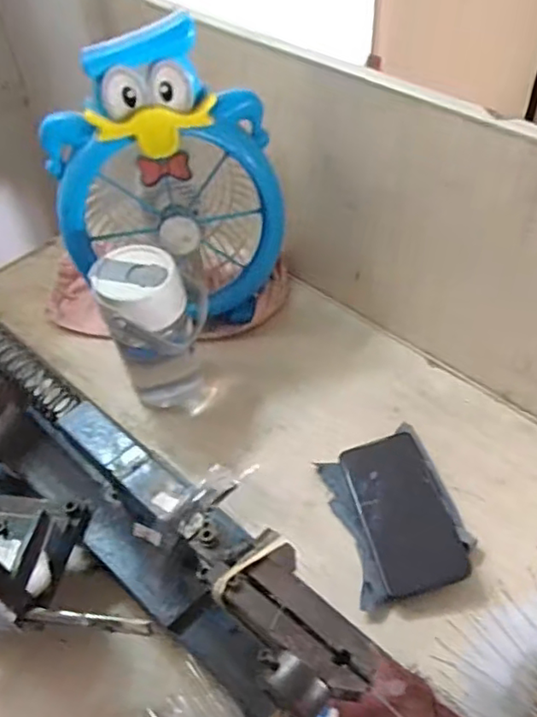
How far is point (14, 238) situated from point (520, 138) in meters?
1.042

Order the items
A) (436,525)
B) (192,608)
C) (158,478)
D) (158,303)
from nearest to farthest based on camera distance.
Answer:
(158,478) < (192,608) < (436,525) < (158,303)

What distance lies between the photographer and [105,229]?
0.786 meters

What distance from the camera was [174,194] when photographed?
0.671 m

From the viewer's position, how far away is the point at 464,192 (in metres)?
0.574

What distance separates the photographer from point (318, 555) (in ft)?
1.763

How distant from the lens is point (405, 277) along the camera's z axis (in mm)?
682

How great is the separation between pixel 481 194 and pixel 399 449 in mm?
245

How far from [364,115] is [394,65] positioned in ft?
3.928

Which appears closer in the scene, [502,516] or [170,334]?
[502,516]

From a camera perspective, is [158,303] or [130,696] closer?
[130,696]

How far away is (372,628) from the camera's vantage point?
49.0cm

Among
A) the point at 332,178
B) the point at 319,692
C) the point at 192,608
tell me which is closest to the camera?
the point at 319,692

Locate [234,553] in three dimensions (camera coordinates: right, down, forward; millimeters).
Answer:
(-21, 124, 372)

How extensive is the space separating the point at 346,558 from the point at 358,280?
34.4cm

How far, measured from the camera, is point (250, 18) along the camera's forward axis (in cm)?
124.0

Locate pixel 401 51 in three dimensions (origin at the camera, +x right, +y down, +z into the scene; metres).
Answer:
(0.348, -0.771, 1.664)

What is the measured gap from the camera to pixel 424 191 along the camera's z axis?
0.607m

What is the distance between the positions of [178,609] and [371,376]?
0.347 metres

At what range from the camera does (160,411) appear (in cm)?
68.8

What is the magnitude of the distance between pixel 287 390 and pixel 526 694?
388mm

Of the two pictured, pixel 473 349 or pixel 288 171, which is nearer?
pixel 473 349

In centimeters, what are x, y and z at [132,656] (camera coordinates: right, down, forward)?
(-11.4, 25.1, 48.8)
